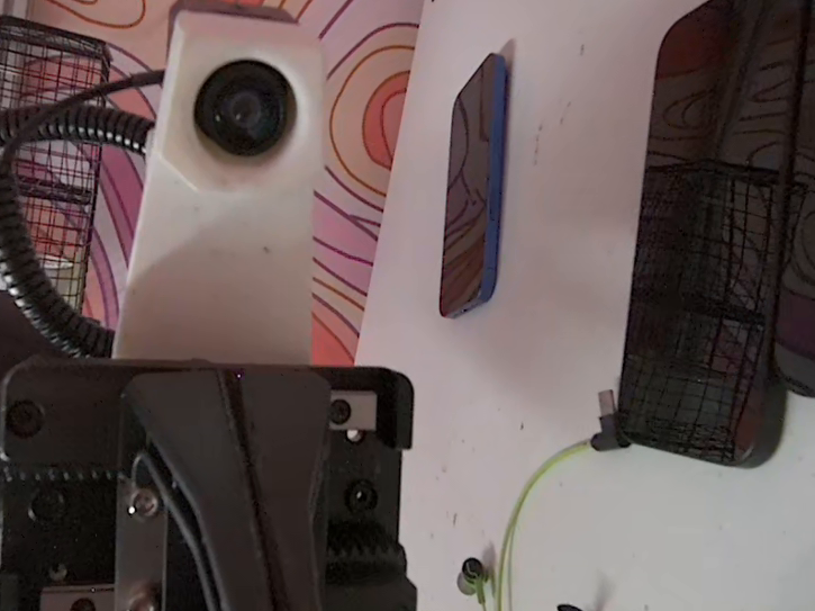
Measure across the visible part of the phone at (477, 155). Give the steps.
True size ~ 15.4 cm
Opposite edges: (466, 311), (484, 60)
Size in pixels = sqrt((484 - 466)**2 + (311 - 60)**2) = 252 px
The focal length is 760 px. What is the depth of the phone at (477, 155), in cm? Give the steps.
Distance from the camera = focal length * true size / size in pixels = 760 * 15.4 / 252 = 46.4 cm
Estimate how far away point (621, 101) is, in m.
0.34
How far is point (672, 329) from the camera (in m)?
0.27
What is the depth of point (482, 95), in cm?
48.4
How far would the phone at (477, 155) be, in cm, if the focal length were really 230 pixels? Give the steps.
Distance from the camera = focal length * true size / size in pixels = 230 * 15.4 / 252 = 14.1 cm
